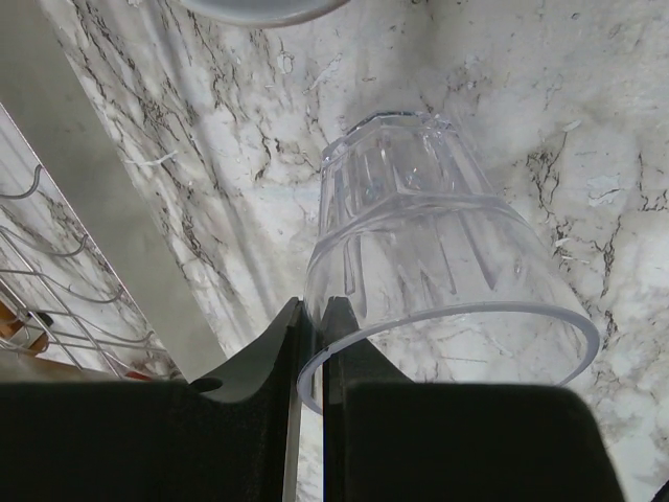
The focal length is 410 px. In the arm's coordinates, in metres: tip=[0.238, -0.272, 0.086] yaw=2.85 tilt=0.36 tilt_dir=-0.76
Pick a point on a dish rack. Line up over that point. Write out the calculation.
Dish rack: at (82, 344)
Where the gripper would land: (368, 203)
Offset right in the image ≈ -0.298 m
Offset up in the image ≈ -0.239 m
Image right, in the arm's axes = (cos(yaw), sin(yaw)) = (cos(2.85), sin(2.85)) = (-0.958, 0.287)
Image up, in the arm's axes = (-sin(yaw), cos(yaw)) = (-0.287, -0.958)
Move = offset right × image right + offset up × image up = -0.298 × (-0.958, 0.287) + (-0.239) × (-0.287, -0.958) = (0.354, 0.143) m
New position = tip + move = (0.238, -0.272) + (0.354, 0.143) = (0.592, -0.129) m
Distance to move = √(0.354² + 0.143²) = 0.382 m
Lined up before moving (within 0.02 m)? 0.382 ≥ 0.02, so no
